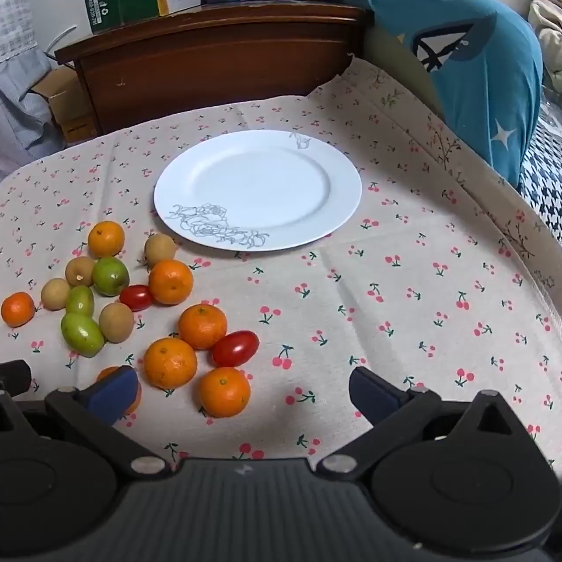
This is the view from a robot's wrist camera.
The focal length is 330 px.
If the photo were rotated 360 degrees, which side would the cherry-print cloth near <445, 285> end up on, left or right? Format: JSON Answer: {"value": "right"}
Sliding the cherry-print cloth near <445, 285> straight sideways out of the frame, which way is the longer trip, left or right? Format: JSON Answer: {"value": "left"}
